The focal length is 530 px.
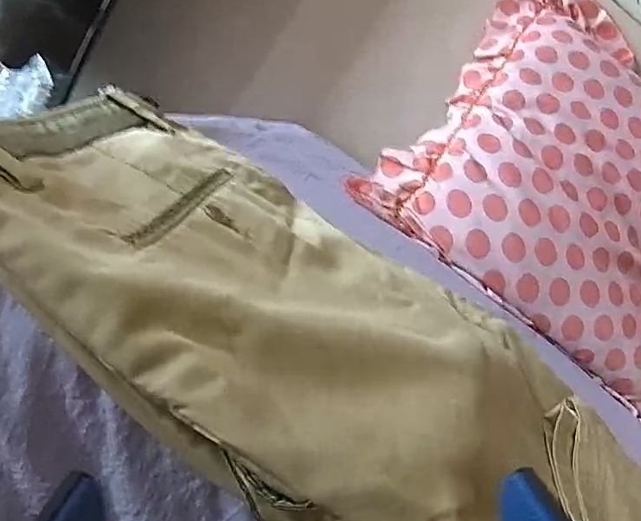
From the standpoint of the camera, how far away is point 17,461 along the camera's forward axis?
16.7 centimetres

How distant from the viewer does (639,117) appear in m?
0.574

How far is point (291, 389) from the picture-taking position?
0.529 feet

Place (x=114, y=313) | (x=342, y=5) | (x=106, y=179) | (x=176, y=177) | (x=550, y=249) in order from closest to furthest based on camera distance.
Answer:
(x=114, y=313) < (x=106, y=179) < (x=176, y=177) < (x=550, y=249) < (x=342, y=5)

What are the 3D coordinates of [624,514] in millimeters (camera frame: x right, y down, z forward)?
(201, 157, 276)

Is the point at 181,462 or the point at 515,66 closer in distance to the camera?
the point at 181,462

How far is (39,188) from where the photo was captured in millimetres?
172

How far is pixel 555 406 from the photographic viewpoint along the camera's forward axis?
0.335 meters

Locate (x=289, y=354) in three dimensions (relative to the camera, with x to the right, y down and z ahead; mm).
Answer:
(-10, 31, 172)

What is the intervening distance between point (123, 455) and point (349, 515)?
0.079 m

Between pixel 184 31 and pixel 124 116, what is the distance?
1.839ft

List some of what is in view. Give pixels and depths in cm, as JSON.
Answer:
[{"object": "khaki pants", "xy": [272, 334], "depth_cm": 17.2}, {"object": "polka-dot pillow", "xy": [557, 204], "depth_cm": 54.2}]

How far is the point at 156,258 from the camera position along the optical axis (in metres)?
0.177

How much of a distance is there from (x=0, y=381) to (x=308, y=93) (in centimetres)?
66.3

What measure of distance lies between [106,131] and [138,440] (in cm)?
17.4

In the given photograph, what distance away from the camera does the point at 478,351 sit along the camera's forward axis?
249 millimetres

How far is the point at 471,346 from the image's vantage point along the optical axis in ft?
0.807
